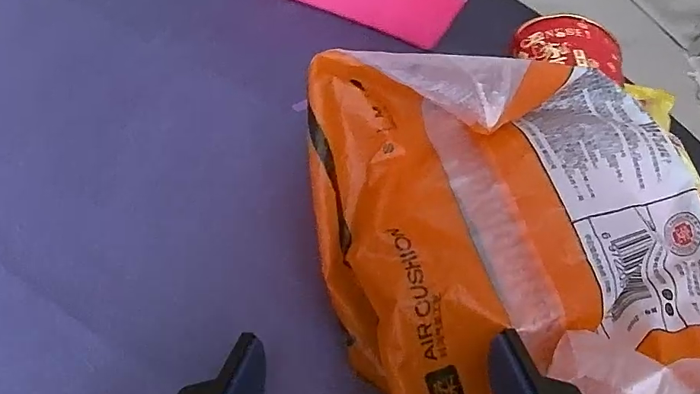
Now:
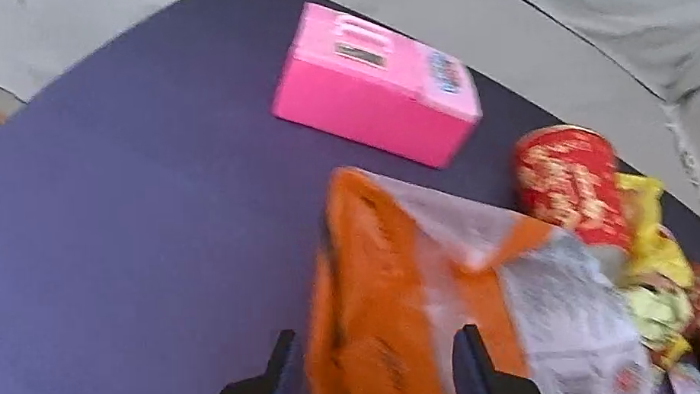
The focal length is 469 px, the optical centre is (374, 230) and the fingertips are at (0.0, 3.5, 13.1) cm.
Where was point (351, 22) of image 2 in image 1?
out of view
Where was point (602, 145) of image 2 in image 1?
[604, 38]
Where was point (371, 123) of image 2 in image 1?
out of view
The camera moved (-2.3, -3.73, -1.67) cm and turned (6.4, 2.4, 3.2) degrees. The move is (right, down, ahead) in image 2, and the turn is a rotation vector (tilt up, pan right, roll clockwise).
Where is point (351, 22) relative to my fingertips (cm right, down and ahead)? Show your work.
In image 1: out of view, so can't triangulate
Depth ~ 25.1 cm
Right of the camera ~ -1.3 cm
Down from the camera ~ -12.0 cm
Offset = (right, down, depth) - fingertips = (-1.3, -12.0, 25.1) - (0.0, 3.5, 13.1) = (-1.3, -15.5, 12.0) cm
Is that point where the fingertips would close? no
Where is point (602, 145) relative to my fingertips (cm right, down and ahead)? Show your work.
In image 1: (604, 38)
Lens distortion: too large to triangulate
Depth ~ 26.0 cm
Right of the camera ~ 14.0 cm
Down from the camera ~ -5.2 cm
Offset = (right, down, depth) - fingertips = (14.0, -5.2, 26.0) - (0.0, 3.5, 13.1) = (14.0, -8.7, 12.9) cm
Is that point where the fingertips would close? no
